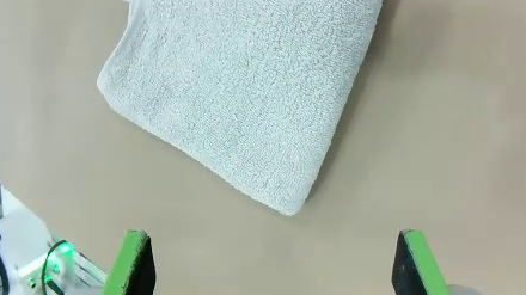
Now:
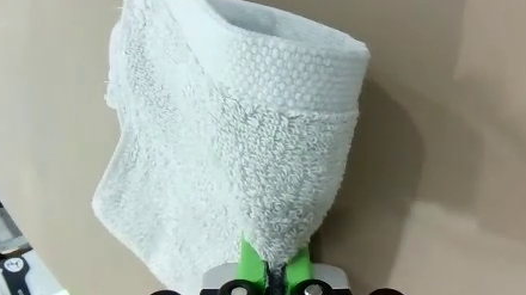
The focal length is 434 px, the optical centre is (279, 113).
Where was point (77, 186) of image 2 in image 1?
[107, 117]
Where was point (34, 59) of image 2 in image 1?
out of view
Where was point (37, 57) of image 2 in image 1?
out of view
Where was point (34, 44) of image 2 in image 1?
out of view
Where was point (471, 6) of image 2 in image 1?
out of view
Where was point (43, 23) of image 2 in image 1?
out of view
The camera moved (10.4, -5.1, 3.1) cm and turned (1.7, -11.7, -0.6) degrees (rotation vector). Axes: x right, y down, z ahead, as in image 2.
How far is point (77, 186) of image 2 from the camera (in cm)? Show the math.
In image 1: (107, 117)
Lens distortion: too large to triangulate
Depth ≈ 35.2 cm
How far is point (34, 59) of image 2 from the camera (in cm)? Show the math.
In image 1: out of view, so can't triangulate
Depth ≈ 37.8 cm
